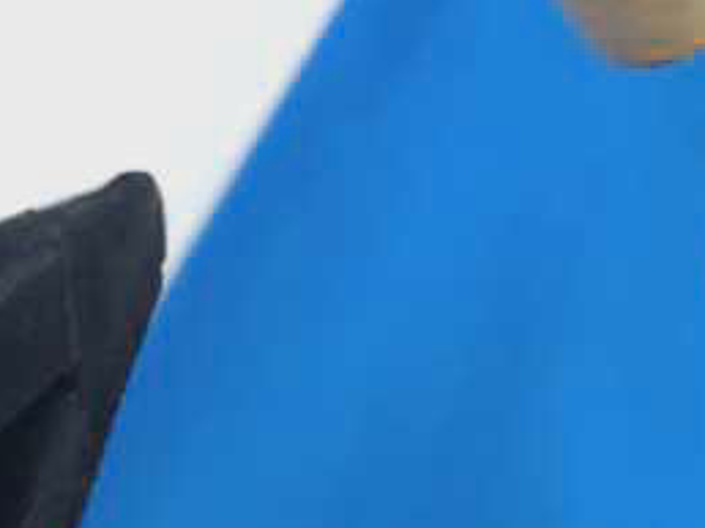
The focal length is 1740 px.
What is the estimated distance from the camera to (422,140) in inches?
16.96

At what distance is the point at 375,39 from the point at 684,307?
0.116 metres

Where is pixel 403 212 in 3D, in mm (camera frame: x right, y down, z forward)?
(12, -13, 420)

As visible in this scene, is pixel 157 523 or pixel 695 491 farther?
pixel 695 491

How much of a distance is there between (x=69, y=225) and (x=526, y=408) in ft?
0.956

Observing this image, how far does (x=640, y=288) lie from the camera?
1.521 ft

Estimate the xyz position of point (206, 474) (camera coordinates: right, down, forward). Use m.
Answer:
(-0.030, 0.043, 0.365)

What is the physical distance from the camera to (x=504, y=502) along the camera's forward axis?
1.352 feet

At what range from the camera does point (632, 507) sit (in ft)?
1.439

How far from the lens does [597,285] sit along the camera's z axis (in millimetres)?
454

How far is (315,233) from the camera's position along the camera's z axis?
0.401m

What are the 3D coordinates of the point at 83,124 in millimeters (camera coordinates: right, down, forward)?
(-57, -30, 370)

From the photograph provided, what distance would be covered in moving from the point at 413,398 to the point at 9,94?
4.56 inches

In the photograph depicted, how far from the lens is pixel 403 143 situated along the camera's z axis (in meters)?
0.426

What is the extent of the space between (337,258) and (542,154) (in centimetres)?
8.0

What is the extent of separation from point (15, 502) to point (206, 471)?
0.227m

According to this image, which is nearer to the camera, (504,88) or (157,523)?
(157,523)

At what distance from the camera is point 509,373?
425 mm

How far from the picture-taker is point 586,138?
46.8cm

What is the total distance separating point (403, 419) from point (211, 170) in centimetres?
7.2
